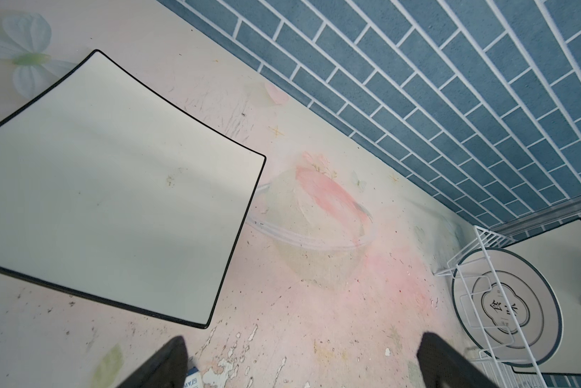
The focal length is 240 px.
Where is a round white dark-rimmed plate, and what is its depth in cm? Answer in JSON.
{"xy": [534, 304], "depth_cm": 37.1}
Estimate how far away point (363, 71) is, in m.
0.467
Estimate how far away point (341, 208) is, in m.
0.426
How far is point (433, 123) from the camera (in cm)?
53.5
